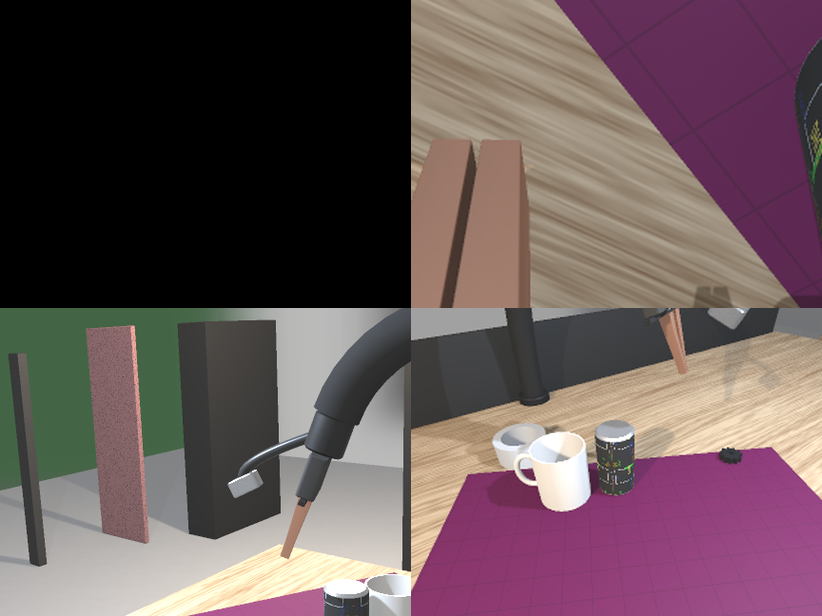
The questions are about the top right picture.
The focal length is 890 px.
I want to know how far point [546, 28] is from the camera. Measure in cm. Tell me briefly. Seen from the camera, point [546, 28] lies at a depth of 30.1cm.
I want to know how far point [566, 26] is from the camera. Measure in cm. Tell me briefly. Seen from the camera, point [566, 26] lies at a depth of 30.0cm.
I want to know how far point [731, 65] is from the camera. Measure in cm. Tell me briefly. Seen from the camera, point [731, 65] lies at a depth of 30.0cm.
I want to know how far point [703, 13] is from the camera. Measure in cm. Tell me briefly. Seen from the camera, point [703, 13] lies at a depth of 29.2cm.
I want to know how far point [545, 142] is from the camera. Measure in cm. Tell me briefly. Seen from the camera, point [545, 142] lies at a depth of 32.3cm.
